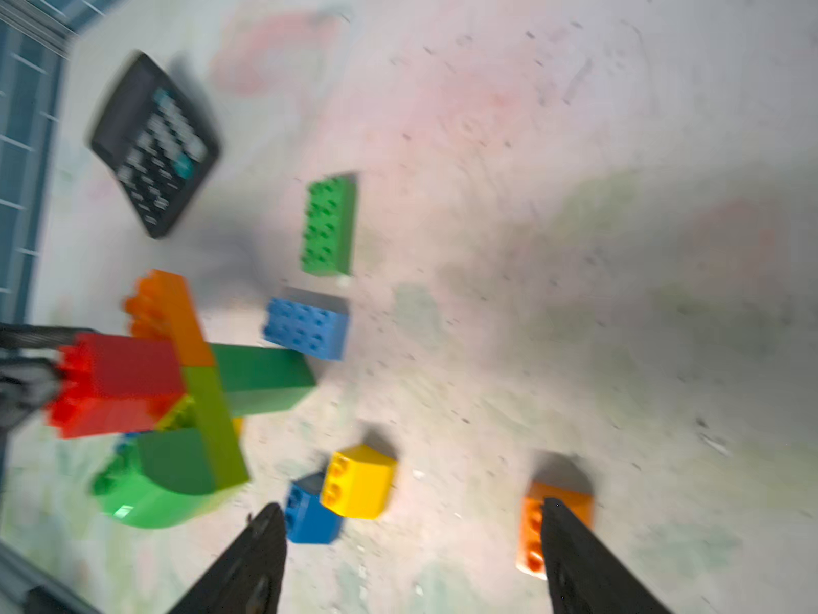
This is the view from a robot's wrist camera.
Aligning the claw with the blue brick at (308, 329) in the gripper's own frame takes 7 centimeters to the left and 3 centimeters down.
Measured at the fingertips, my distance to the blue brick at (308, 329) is 18 centimeters.
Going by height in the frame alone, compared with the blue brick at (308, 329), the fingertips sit lower.
